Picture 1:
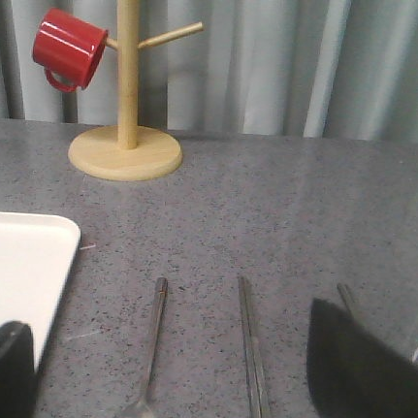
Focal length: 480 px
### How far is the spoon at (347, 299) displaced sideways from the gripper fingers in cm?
15.2 to the right

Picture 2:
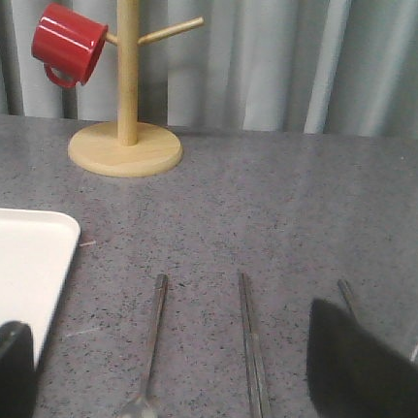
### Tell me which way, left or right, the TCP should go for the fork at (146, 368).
left

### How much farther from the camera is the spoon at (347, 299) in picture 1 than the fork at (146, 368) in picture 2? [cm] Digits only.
7.6

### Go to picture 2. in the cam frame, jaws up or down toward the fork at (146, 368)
down

